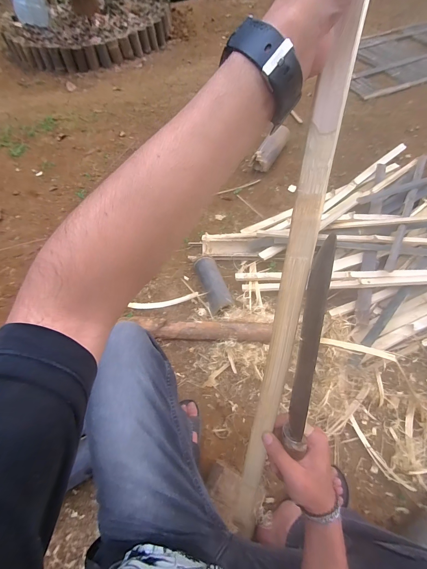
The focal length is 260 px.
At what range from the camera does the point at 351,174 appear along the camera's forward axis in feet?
4.51

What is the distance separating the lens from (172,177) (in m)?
0.18

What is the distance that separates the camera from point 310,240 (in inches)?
10.02

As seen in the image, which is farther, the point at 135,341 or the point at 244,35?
the point at 135,341

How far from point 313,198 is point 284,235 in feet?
3.01

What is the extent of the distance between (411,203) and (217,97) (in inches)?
49.24

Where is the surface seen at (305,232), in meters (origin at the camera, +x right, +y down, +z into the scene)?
(0.089, -0.050, 0.254)

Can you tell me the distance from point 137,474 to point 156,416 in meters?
0.09

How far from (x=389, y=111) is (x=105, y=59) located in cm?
204.4

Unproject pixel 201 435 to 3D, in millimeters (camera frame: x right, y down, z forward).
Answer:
(-35, 427, 746)

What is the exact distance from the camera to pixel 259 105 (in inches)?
7.24

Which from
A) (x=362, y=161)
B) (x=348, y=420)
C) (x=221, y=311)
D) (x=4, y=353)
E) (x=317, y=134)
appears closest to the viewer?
(x=4, y=353)

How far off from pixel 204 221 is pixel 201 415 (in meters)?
0.81

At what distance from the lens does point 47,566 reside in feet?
2.02

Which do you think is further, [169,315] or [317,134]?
[169,315]

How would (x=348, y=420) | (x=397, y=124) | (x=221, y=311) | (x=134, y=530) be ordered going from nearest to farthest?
1. (x=134, y=530)
2. (x=348, y=420)
3. (x=221, y=311)
4. (x=397, y=124)

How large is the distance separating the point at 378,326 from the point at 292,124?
135.7 centimetres

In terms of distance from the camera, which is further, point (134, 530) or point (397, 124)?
point (397, 124)

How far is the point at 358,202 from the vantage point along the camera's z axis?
106.7 cm

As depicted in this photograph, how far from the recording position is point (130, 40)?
196.9cm

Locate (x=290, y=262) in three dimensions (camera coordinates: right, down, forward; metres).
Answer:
(0.079, -0.022, 0.268)

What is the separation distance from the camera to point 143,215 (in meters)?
0.18

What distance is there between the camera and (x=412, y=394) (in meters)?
0.77
